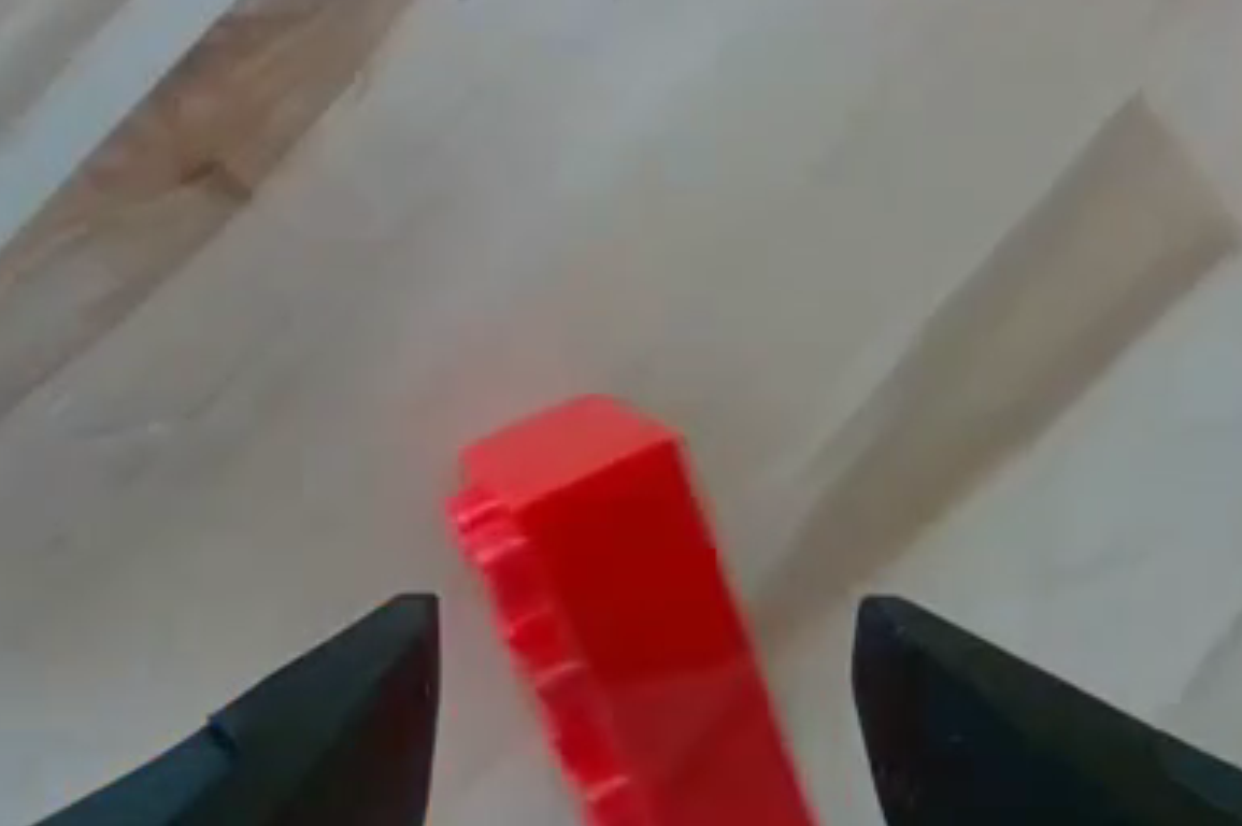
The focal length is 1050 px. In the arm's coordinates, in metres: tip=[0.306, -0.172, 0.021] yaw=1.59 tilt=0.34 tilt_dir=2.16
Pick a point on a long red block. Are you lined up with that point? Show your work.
Long red block: pixel (650, 672)
Where the gripper would land: (654, 640)
Gap right in the picture ≈ 0.000 m
Gap up in the picture ≈ -0.004 m
Picture right, in the arm's axes = (cos(yaw), sin(yaw)) = (cos(1.59), sin(1.59)) = (-0.019, 1.000)
Picture up, in the arm's axes = (-sin(yaw), cos(yaw)) = (-1.000, -0.019)
Move = gap right * picture right + gap up * picture up = 0.000 * (-0.019, 1.000) + (-0.004) * (-1.000, -0.019) = (0.004, 0.000) m
New position = tip + move = (0.306, -0.172) + (0.004, 0.000) = (0.310, -0.172) m
Distance to move = sqrt(0.004^2 + 0.000^2) = 0.004 m
Lined up (within 0.02 m)? 0.004 < 0.02, so yes
